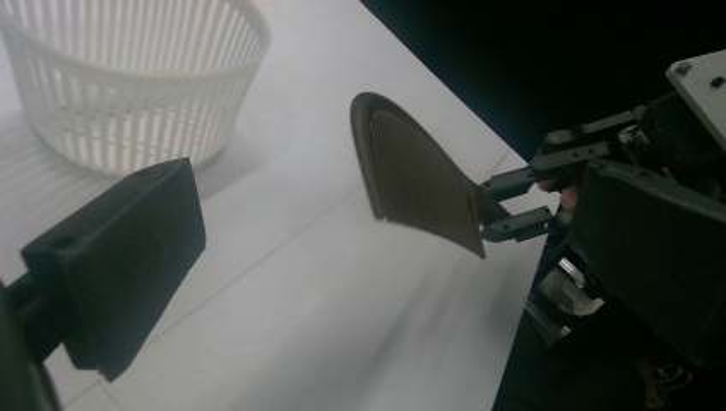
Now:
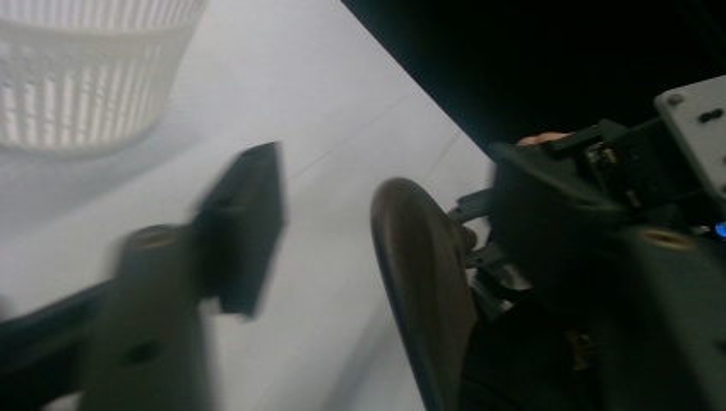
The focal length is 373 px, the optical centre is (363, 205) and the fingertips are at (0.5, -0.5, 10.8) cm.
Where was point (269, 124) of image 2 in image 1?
[322, 147]
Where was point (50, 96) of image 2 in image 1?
[141, 131]
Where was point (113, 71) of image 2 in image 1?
[191, 107]
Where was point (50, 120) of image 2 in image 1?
[140, 151]
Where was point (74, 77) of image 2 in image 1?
[161, 114]
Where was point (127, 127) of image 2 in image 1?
[199, 154]
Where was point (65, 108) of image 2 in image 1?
[152, 140]
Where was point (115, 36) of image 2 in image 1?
[193, 78]
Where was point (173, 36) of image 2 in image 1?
[239, 74]
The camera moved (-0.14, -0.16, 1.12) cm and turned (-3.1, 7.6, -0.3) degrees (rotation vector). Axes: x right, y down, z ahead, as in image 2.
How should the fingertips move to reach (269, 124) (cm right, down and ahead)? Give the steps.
Same point in image 1: (322, 147)
Lens distortion: small
With the camera's turn undone = (322, 147) rotated by (3.1, -7.6, 0.3) degrees = (271, 124)
Shift in x = 271 − 269 = 2 px, too small to triangulate
Estimated depth ≈ 33.3 cm
Right of the camera = (x − centre x) × depth ÷ focal length = (269 − 363) × 33.3 ÷ 373 = -8.4 cm
Down from the camera = (y − centre y) × depth ÷ focal length = (124 − 205) × 33.3 ÷ 373 = -7.2 cm
Offset = (right, down, depth) − fingertips = (-8.4, -7.2, 33.3) − (0.5, -0.5, 10.8) = (-8.9, -6.7, 22.5) cm
If I closed now, would that point be between the fingertips? no
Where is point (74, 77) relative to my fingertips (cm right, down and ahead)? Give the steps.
Same point in image 1: (161, 114)
Lens distortion: small, but the shift is too small to rely on once the turn is undone
Estimated depth ≈ 17.2 cm
Right of the camera ≈ -13.5 cm
Down from the camera ≈ -6.0 cm
Offset = (right, down, depth) − fingertips = (-13.5, -6.0, 17.2) − (0.5, -0.5, 10.8) = (-14.0, -5.5, 6.4) cm
If I closed now, would that point be between the fingertips? no
